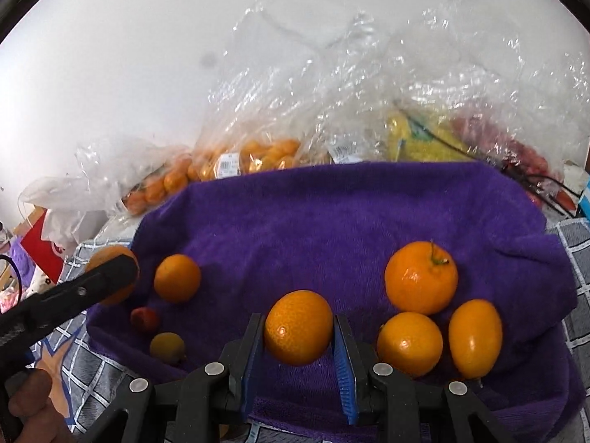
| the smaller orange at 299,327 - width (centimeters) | 3.0 |
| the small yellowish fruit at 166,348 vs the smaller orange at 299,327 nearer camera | smaller orange |
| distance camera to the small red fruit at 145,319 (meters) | 0.168 |
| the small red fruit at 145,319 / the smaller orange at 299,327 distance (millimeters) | 138 |
